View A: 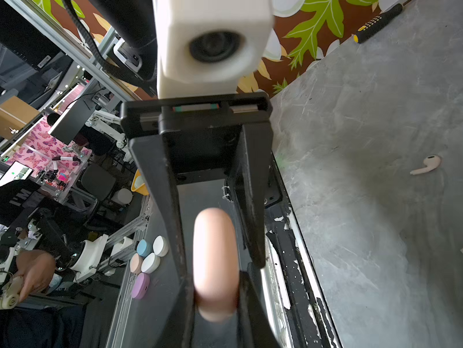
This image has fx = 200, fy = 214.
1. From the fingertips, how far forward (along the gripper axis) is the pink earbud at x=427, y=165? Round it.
18 cm.
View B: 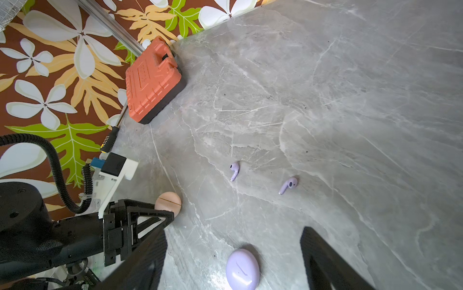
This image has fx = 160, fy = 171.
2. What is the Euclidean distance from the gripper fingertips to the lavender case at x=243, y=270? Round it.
17 cm.
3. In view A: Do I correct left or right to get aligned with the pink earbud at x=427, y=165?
Right.
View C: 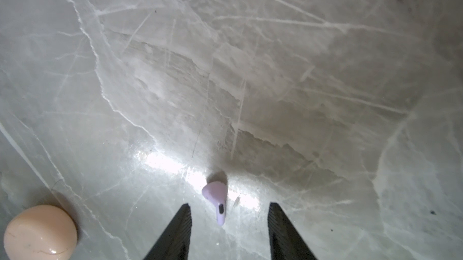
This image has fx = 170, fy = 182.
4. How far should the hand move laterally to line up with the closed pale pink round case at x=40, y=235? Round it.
Left 13 cm.
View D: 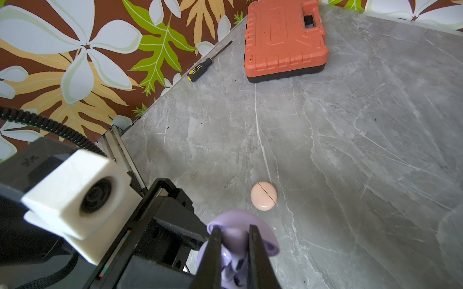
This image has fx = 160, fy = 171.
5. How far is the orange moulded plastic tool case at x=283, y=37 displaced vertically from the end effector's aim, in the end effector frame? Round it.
Up 13 cm.
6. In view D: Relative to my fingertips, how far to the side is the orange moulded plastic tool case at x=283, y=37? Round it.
Right 13 cm.
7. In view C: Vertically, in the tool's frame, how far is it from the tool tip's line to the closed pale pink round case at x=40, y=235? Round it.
Down 4 cm.
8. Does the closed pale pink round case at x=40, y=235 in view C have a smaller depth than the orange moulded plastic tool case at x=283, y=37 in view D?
Yes.
